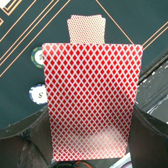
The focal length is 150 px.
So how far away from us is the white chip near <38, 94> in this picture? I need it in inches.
It's about 11.8 inches away.

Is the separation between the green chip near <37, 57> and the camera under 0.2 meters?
No.

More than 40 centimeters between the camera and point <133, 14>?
No.

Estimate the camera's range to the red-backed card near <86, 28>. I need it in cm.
Depth: 27.9 centimeters.

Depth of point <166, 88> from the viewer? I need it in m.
Approximately 0.315 meters.

